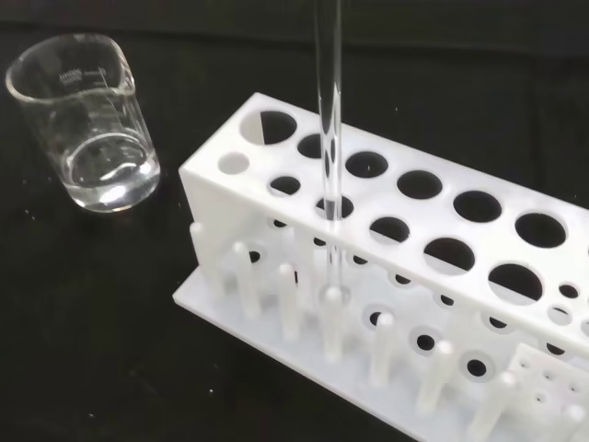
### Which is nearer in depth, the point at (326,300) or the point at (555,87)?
The point at (326,300).

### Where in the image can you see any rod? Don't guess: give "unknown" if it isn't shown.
(329,119)

